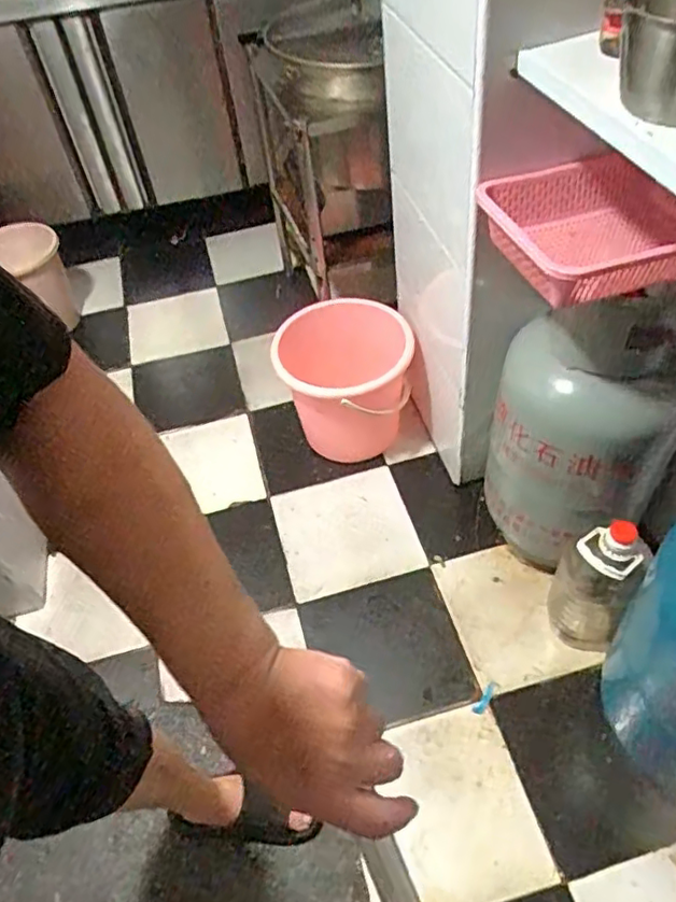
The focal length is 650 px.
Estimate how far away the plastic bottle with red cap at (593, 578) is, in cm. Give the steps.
Edges: (627, 521), (565, 644)
Real size ~ 25.6 cm
Apparent size = sqrt((627 - 565)**2 + (644 - 521)**2) = 138 px
Depth = focal length * real size / apparent size = 650 * 25.6 / 138 = 120.6 cm
